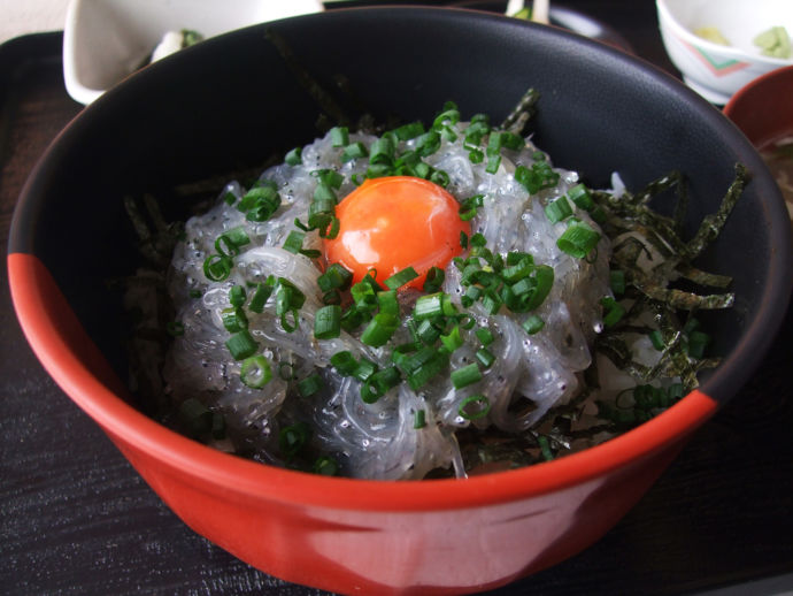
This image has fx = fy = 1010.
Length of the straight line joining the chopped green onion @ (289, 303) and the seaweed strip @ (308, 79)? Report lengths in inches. 3.0
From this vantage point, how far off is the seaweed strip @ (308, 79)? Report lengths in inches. 10.5
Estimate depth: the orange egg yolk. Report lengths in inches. 9.2
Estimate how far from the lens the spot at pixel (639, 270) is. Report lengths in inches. 9.6
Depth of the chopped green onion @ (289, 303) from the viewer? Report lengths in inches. 8.6
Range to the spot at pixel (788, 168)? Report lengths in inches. 11.6
